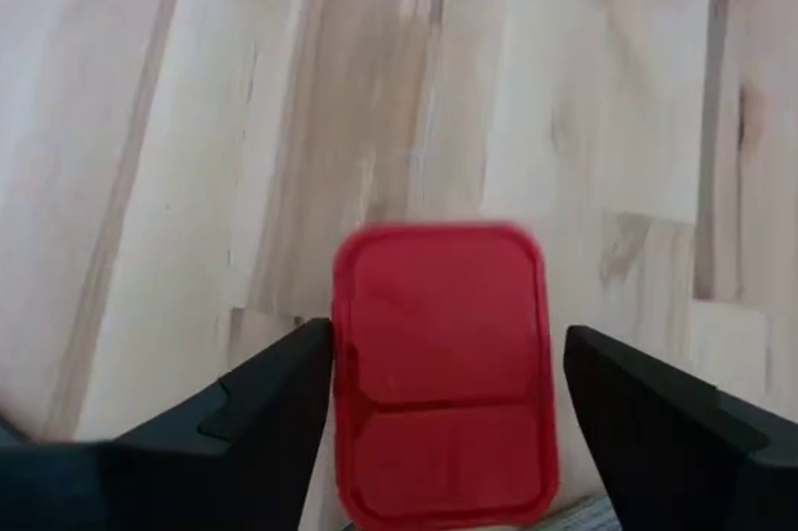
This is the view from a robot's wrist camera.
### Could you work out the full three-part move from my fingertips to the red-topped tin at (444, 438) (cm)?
0.2 cm to the left, 1.6 cm down, 1.2 cm back.

